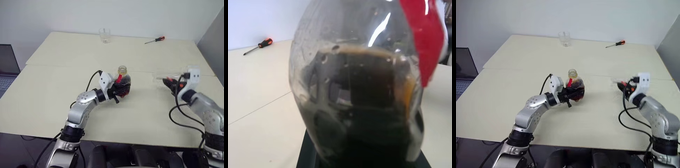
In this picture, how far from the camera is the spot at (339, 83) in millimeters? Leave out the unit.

116

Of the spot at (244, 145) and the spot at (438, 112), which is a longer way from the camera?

spot at (438, 112)

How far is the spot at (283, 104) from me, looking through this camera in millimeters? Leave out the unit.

275

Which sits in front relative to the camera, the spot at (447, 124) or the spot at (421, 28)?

spot at (421, 28)

